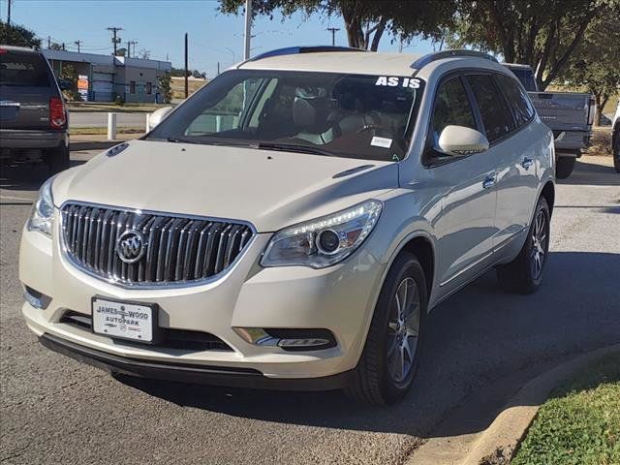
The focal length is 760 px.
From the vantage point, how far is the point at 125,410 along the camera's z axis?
4.01 meters

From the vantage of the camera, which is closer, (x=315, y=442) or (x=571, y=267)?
(x=315, y=442)

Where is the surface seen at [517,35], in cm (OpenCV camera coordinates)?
(758, -719, 2783)

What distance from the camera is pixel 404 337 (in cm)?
418

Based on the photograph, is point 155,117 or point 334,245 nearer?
point 334,245

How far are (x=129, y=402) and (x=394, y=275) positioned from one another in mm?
1584

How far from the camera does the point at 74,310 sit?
370 cm

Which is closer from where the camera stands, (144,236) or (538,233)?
(144,236)

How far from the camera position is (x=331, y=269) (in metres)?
3.46

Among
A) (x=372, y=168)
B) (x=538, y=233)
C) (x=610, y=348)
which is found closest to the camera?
(x=372, y=168)

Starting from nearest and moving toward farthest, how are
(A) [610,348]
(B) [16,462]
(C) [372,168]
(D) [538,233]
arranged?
1. (B) [16,462]
2. (C) [372,168]
3. (A) [610,348]
4. (D) [538,233]

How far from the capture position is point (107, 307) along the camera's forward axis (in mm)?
3553

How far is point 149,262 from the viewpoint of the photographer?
11.5 feet

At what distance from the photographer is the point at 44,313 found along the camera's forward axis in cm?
389

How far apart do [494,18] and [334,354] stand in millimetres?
24233

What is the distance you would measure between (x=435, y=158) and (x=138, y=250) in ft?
6.37

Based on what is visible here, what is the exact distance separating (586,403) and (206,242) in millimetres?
2122

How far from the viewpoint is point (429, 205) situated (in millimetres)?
4277

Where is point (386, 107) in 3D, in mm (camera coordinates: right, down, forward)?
(474, -782, 4754)

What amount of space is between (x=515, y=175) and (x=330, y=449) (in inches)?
117

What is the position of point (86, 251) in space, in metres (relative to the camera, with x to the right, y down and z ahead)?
(-1.08, 0.09, 3.69)

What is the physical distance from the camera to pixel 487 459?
338 centimetres

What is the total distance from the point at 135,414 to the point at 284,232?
133cm
